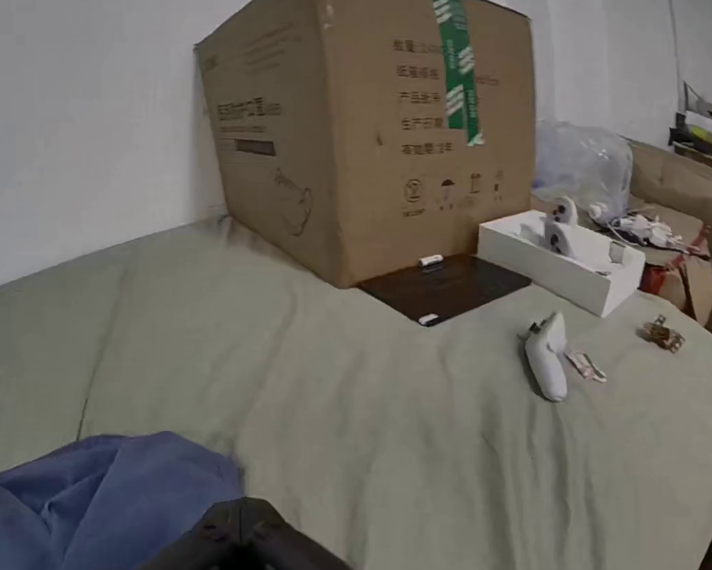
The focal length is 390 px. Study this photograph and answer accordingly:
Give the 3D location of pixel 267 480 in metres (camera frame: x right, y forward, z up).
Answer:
(-0.069, 0.299, -0.166)

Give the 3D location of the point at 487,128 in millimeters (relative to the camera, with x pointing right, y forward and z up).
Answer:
(260, 698, 293)

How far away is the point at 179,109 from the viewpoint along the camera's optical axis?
914 millimetres

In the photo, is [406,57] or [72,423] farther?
[406,57]

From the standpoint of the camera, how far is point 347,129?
0.54 meters

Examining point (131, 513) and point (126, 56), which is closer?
point (131, 513)

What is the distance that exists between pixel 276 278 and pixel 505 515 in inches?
20.10

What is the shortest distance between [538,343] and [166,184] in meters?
0.95

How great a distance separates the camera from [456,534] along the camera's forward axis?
10.34 inches

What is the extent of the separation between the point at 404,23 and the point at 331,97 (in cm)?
18.5

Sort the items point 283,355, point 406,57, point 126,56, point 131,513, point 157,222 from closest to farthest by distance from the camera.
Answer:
point 131,513, point 283,355, point 406,57, point 126,56, point 157,222

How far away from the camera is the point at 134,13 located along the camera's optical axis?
747 millimetres

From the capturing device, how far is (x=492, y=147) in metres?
0.72

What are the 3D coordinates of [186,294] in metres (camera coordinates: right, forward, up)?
(-0.283, 0.613, -0.013)

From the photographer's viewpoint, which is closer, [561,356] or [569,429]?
[569,429]

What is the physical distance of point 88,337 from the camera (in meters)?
0.49

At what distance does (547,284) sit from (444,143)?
290mm

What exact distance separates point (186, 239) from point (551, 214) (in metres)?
0.79

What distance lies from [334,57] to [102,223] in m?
0.76

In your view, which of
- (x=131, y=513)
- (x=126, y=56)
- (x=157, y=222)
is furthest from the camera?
(x=157, y=222)

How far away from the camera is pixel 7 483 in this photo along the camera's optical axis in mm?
225

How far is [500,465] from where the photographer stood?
326 mm

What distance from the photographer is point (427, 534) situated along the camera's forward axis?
262 mm
